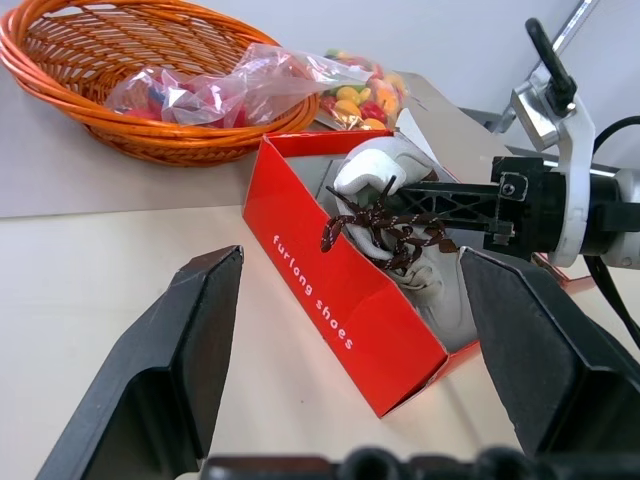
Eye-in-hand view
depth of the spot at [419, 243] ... 216 mm
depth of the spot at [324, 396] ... 234 mm
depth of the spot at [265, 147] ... 277 mm
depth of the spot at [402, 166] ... 225 mm
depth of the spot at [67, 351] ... 206 mm
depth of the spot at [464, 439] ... 234 mm
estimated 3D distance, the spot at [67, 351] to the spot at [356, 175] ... 181 mm
